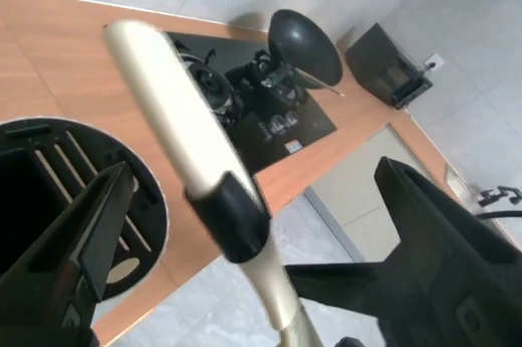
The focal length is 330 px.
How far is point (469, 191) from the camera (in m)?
1.70
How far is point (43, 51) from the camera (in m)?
0.51
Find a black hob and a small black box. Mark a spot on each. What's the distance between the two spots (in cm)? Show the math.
Black hob: pixel (283, 127), depth: about 91.3 cm
Small black box: pixel (392, 61), depth: about 154.3 cm
Offset across the image: about 75.7 cm
Depth offset = 154.3 - 91.3 = 63.0 cm
Distance = sqrt(offset across the image^2 + depth offset^2) = sqrt(75.7^2 + 63.0^2) = 98.5 cm
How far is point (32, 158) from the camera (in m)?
0.21
